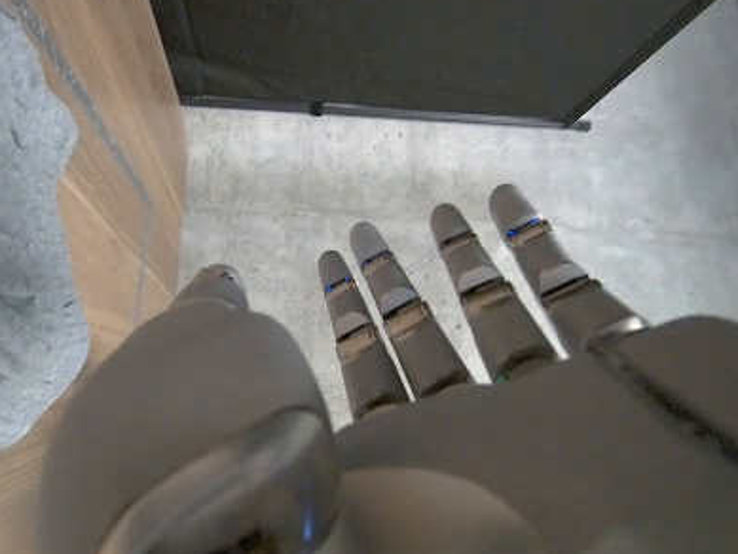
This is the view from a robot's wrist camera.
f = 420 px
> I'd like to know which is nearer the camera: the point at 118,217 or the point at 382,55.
The point at 118,217 is the nearer one.
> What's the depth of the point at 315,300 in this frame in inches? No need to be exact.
I'd estimate 34 in.
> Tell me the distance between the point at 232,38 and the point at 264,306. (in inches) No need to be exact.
About 18 in, straight-line.
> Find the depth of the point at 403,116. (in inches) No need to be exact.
Maybe 36 in.
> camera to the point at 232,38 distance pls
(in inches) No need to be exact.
The point at 232,38 sits about 26 in away.
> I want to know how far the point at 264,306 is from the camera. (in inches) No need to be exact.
Looks like 33 in.
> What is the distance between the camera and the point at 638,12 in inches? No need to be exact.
It's roughly 27 in from the lens.
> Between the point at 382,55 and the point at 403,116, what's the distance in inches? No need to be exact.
7 in
